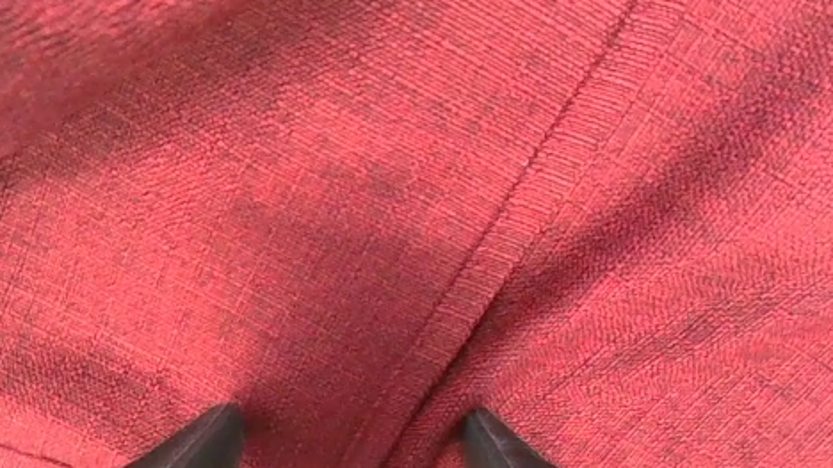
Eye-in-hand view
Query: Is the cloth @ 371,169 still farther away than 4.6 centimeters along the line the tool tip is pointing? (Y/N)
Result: N.
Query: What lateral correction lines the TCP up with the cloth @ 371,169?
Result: Roughly 0.5 centimeters to the right.
